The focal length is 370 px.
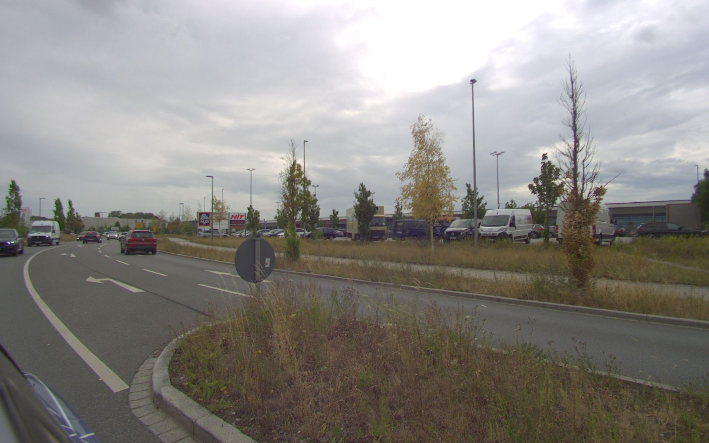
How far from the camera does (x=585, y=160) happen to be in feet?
28.0

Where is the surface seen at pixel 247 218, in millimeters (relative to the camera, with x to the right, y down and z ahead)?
(-14462, -278, 52465)

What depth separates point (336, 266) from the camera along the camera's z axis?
51.1 feet

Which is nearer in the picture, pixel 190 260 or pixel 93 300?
pixel 93 300

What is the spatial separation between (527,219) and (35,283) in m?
27.2

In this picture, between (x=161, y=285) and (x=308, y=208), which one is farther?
(x=308, y=208)

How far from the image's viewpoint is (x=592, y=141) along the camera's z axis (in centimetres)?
838

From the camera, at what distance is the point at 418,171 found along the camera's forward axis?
18610mm

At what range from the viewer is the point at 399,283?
1112 cm

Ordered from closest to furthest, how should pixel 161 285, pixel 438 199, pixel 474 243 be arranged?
pixel 161 285, pixel 438 199, pixel 474 243

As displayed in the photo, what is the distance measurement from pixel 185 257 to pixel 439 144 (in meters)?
16.2

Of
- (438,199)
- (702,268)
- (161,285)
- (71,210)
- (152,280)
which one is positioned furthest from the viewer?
(71,210)

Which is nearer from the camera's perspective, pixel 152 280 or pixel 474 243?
pixel 152 280

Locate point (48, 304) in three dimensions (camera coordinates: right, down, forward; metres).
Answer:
(-6.07, 1.65, 7.44)

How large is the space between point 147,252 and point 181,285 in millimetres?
16473

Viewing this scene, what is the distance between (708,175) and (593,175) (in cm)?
3962

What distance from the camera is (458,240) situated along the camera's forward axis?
25262 millimetres

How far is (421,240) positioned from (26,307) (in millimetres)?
23705

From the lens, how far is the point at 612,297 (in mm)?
7588

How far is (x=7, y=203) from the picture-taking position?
40950mm

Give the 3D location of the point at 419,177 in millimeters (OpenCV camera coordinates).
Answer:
(3684, -2179, 19355)

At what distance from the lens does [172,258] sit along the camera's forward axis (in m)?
22.5

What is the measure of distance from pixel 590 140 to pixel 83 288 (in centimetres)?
1306
